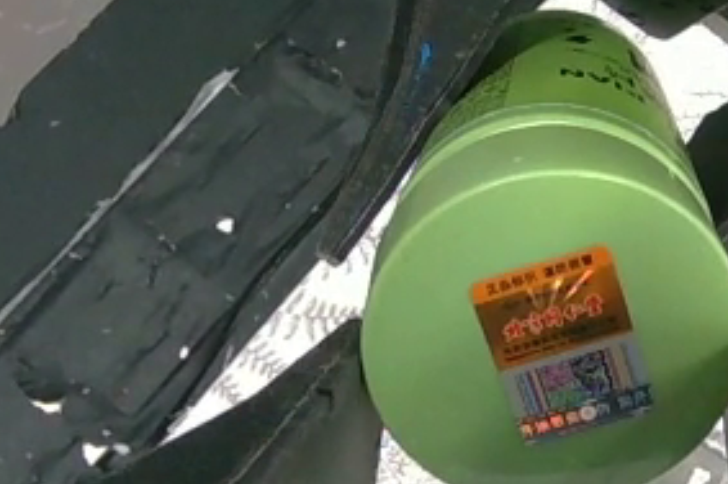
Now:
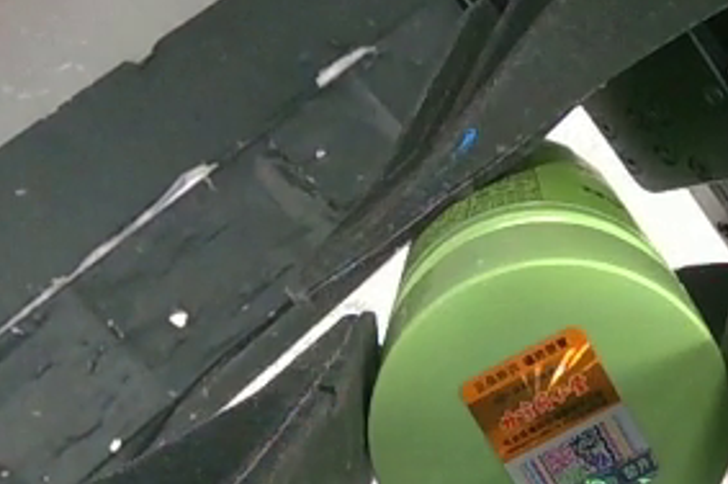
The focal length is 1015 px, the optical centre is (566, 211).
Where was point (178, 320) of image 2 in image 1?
[225, 226]
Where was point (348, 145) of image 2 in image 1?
[367, 30]
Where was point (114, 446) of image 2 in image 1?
[183, 354]
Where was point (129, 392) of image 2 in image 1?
[190, 301]
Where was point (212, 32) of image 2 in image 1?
out of view
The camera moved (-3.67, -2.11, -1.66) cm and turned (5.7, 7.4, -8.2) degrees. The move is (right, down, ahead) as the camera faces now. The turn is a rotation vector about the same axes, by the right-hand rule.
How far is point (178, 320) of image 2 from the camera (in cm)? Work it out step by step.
Match in image 1: (225, 226)
Lens distortion: small
With the camera's turn undone = (225, 226) rotated by (-5.7, -7.4, 8.2) degrees = (64, 269)
Disparity in x = 64 - 178 = -114 px
Pixels from centre = 64 - 566 = -502 px
Depth = (focal length * move right - pixels from centre * move ahead) / disparity = (1015 * (-3.67) - (-502) * (-1.66)) / (-114) = (-3725.05 - 833.32) / (-114) = -4558.37 / (-114) = 40.0 cm
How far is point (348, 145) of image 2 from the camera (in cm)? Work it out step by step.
Match in image 1: (367, 30)
Lens distortion: small
With the camera's turn undone = (367, 30) rotated by (-5.7, -7.4, 8.2) degrees = (252, 92)
Disparity in x = 252 - 348 = -96 px
Pixels from centre = 252 - 566 = -314 px
Depth = (focal length * move right - pixels from centre * move ahead) / disparity = (1015 * (-3.67) - (-314) * (-1.66)) / (-96) = (-3725.05 - 521.24) / (-96) = -4246.29 / (-96) = 44.2 cm
